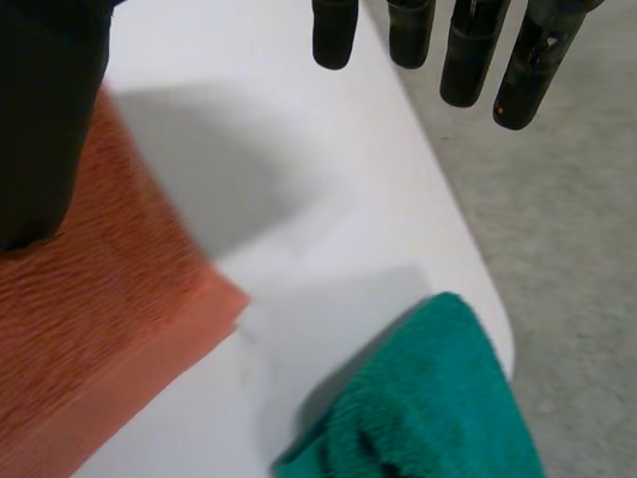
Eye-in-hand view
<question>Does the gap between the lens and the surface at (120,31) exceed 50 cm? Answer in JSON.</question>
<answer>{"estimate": false}</answer>
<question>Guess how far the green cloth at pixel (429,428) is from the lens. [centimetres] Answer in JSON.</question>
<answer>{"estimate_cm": 18.6}</answer>
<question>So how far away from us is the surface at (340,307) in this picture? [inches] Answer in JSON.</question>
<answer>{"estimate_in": 10.7}</answer>
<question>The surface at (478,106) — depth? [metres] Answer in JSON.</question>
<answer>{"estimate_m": 0.495}</answer>
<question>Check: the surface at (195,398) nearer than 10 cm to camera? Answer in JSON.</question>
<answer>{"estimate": false}</answer>
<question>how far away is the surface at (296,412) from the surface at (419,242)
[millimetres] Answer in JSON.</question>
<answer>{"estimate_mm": 225}</answer>
